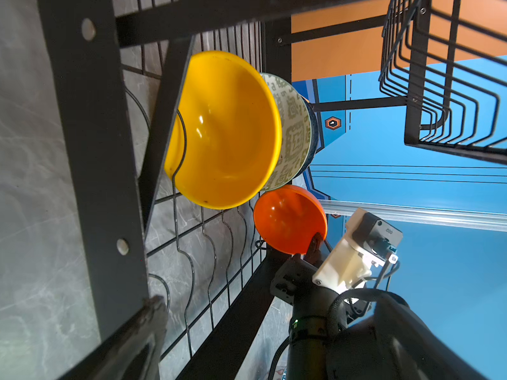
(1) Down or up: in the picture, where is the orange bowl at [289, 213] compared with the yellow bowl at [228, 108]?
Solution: down
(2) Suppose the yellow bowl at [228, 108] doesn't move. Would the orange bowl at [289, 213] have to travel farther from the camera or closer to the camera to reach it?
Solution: closer
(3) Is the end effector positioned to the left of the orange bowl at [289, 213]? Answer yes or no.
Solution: yes
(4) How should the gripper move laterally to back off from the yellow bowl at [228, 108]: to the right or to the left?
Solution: right
